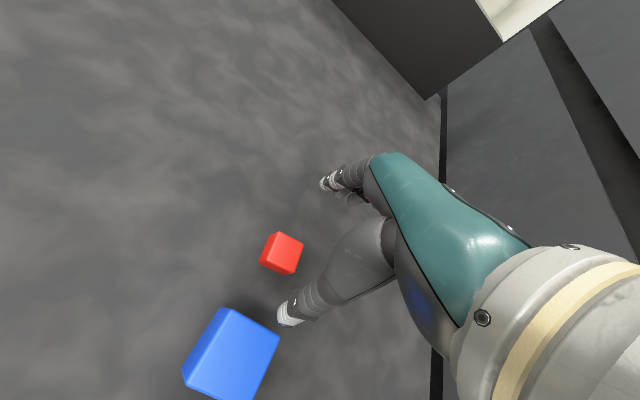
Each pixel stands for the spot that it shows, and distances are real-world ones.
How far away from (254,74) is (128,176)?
0.20 metres

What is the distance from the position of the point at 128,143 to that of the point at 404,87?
570 mm

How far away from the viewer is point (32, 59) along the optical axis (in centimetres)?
18.7

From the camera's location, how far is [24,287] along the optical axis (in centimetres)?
14.8

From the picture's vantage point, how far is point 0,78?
17.3 centimetres

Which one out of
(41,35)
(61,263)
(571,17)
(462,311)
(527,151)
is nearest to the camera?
(462,311)

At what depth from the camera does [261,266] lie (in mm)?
236

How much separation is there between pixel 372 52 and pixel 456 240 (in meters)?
0.58

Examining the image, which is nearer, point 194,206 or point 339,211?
point 194,206

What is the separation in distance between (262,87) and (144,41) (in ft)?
0.42

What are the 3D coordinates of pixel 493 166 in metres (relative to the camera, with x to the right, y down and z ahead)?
(0.354, -0.068, 0.468)

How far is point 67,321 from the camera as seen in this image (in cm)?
15.4

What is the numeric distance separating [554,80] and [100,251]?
2.619 feet

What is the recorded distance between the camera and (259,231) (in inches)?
9.69

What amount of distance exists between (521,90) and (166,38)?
68.2 centimetres

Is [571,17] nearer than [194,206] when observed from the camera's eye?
No

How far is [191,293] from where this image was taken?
19.6 centimetres

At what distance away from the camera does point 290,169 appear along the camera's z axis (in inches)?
11.61

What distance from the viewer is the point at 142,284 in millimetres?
180

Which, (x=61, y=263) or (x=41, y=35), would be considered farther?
(x=41, y=35)

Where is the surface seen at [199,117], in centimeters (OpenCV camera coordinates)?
(-13.1, -9.0, 25.0)

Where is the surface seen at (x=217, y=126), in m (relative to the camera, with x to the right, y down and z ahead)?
(-0.115, -0.083, 0.258)

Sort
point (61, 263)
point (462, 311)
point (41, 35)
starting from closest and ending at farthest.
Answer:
point (462, 311)
point (61, 263)
point (41, 35)
